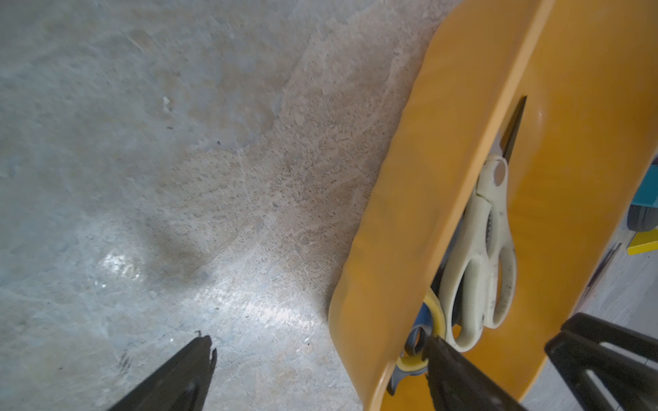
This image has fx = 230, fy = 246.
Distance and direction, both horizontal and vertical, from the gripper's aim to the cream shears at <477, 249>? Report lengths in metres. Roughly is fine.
right by 0.10 meters, up by 0.01 meters
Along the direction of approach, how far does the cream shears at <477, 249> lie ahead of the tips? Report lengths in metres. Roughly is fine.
0.05 meters
